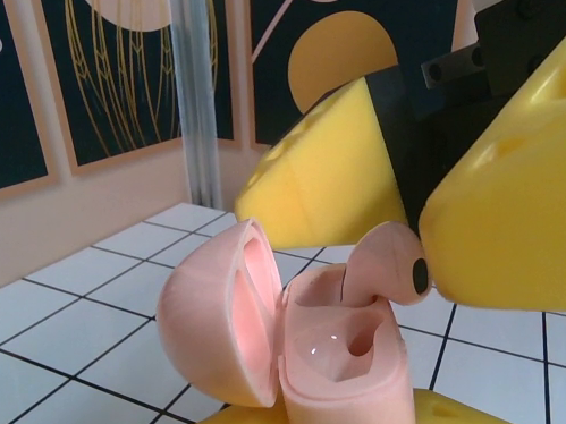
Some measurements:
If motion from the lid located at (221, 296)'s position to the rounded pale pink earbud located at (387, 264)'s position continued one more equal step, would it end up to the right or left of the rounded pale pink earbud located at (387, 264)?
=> Right
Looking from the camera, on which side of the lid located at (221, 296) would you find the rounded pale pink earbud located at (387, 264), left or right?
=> Right
